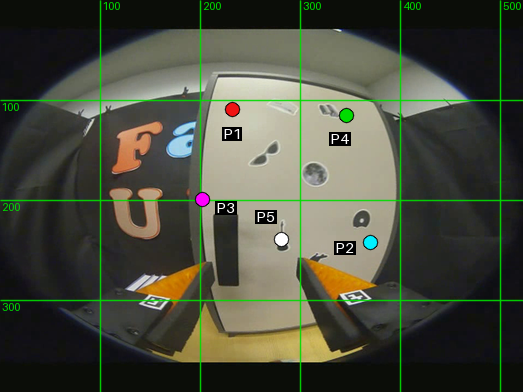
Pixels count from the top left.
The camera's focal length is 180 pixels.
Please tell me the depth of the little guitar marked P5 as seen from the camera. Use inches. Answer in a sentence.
Looking through the camera, the little guitar marked P5 is about 10.5 inches away.

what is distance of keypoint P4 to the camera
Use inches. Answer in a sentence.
In camera coordinates, keypoint P4 has a depth of 11.4 inches.

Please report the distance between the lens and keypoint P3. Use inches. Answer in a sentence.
Seen from the camera, keypoint P3 lies at a depth of 9.7 inches.

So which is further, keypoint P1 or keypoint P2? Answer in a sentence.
Measured from the camera, the farther of keypoint P1 and keypoint P2 is keypoint P2.

